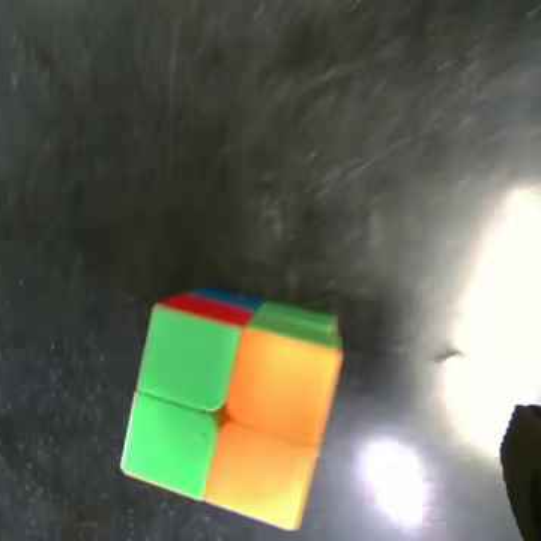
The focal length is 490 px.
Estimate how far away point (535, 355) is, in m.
0.15
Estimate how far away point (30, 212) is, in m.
0.19
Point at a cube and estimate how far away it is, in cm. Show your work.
Pixel: (244, 352)
Edge pixels: (139, 383), (325, 425)
Span in the image = sqrt((325 - 139)^2 + (425 - 383)^2) = 191 px
True span: about 5.0 cm
Distance from the camera = focal length * true span / span in the image = 490 * 5.0 / 191 = 12.8 cm
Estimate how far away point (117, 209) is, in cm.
18.2
